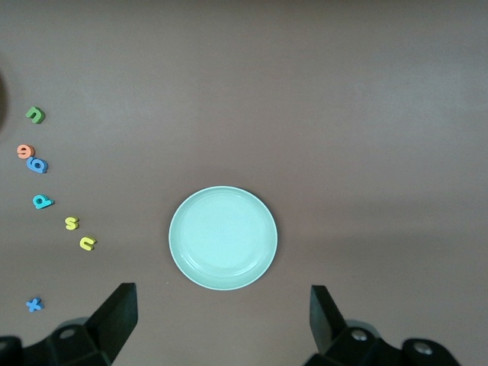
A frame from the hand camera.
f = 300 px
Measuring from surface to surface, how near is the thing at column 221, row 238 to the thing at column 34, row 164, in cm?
25.3

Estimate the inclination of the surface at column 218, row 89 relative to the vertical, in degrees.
90

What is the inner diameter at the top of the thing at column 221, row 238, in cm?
18.8

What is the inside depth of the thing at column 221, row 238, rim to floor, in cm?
1.8

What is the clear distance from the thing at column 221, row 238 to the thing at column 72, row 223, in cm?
17.9

